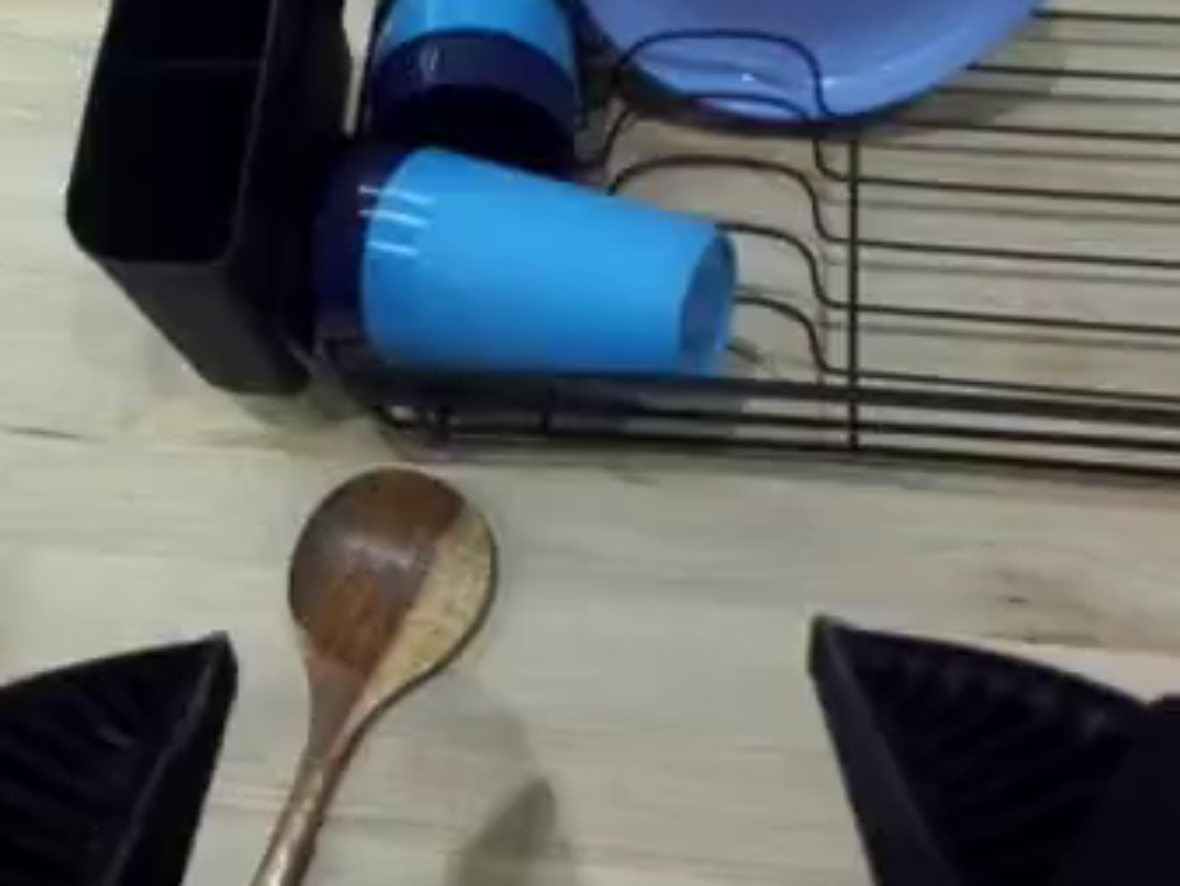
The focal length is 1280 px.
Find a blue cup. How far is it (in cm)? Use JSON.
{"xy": [495, 267], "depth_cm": 38.8}
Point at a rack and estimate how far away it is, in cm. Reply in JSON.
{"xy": [1171, 264], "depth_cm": 47.8}
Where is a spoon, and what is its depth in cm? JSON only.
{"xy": [393, 565], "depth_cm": 44.6}
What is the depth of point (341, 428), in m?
0.482
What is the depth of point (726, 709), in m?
0.440
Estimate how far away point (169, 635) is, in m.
0.460
